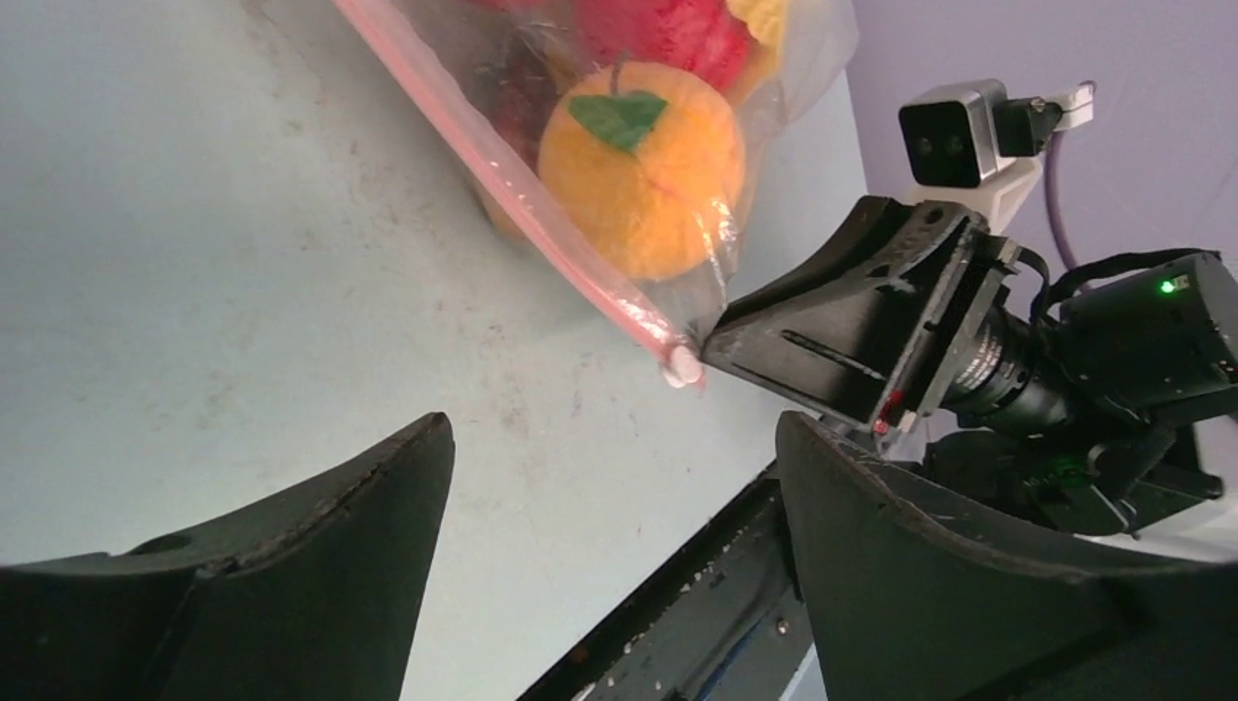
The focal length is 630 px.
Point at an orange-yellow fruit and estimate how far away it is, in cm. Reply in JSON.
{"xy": [651, 197], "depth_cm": 20.2}
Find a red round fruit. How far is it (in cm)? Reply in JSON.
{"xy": [685, 35], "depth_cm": 21.5}
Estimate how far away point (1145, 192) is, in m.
0.577
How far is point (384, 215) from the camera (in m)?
0.226
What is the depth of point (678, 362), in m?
0.242
